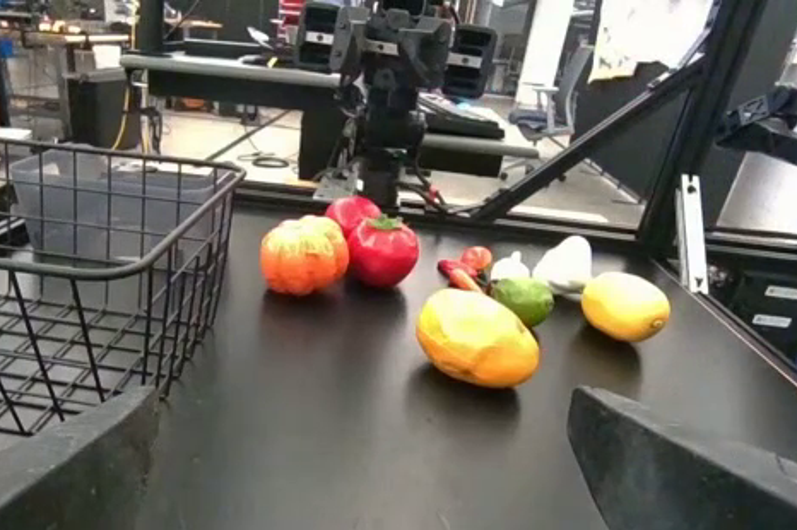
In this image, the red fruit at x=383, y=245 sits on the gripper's right.
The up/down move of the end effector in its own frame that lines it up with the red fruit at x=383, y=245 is 6.3 centimeters down.
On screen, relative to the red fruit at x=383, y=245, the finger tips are lower.
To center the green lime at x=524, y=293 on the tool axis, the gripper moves 16.7 centimeters right and 9.2 centimeters down.
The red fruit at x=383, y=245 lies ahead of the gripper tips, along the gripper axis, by 41.4 centimeters.
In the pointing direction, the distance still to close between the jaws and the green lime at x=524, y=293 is 36.0 centimeters.
